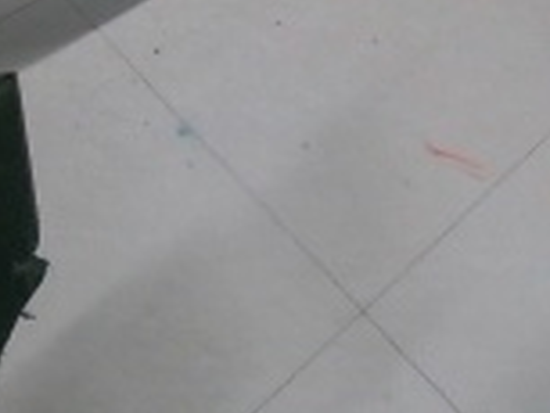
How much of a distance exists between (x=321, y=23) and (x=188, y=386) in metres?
0.088

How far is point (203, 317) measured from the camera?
142 mm

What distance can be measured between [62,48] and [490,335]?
104 mm

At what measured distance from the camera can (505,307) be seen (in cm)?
15.5

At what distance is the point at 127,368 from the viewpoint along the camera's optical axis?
0.135 metres

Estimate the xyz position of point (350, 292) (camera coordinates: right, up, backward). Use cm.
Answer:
(1.4, -1.6, -15.0)

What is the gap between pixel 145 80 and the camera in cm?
16.1

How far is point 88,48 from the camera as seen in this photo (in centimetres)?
16.2

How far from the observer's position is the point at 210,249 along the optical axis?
0.148 m

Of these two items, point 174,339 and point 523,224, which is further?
point 523,224

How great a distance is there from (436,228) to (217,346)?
0.171 ft

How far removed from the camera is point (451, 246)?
0.520ft

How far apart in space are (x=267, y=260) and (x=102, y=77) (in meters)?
0.051

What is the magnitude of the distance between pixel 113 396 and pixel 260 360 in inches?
1.04

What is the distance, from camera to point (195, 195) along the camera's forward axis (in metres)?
0.152

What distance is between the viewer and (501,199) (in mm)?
166

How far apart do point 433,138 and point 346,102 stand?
0.020 meters

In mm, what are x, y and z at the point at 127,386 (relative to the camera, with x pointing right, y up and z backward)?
(-25, -31, -134)

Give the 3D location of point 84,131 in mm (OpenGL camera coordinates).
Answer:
(-37, 15, -153)
